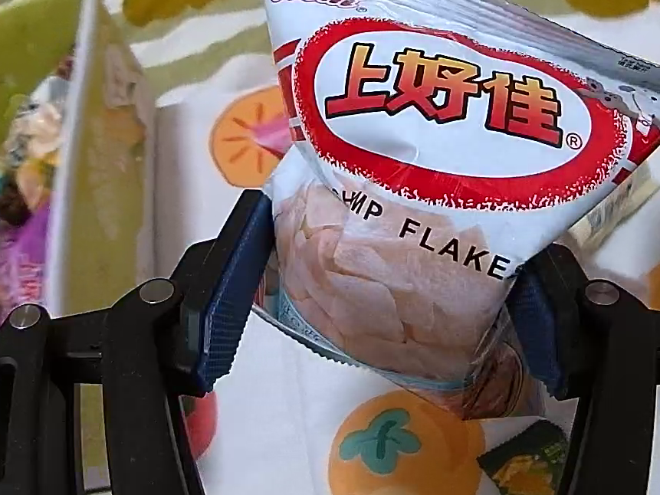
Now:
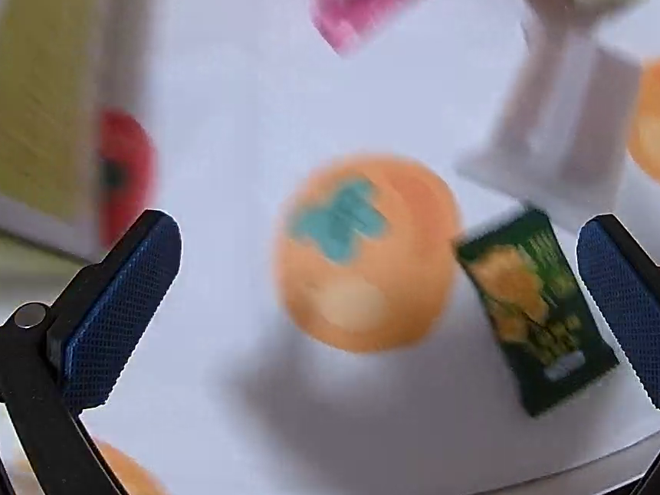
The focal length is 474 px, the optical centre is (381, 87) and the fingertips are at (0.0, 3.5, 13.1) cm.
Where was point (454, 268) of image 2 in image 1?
[481, 476]
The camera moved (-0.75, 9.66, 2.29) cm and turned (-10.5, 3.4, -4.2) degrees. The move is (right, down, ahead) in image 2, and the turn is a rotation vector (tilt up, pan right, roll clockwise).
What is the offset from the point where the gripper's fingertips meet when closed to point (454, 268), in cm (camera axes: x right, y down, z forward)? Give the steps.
Match in image 1: (481, 476)
Lens distortion: too large to triangulate
Depth by eye ~ 21.4 cm
Right of the camera ~ 3.5 cm
Down from the camera ~ 8.7 cm
From the fingertips = (right, down, depth) - fingertips = (3.5, 8.7, 21.4) - (0.0, 3.5, 13.1) = (3.5, 5.2, 8.3) cm
Between the fingers? no
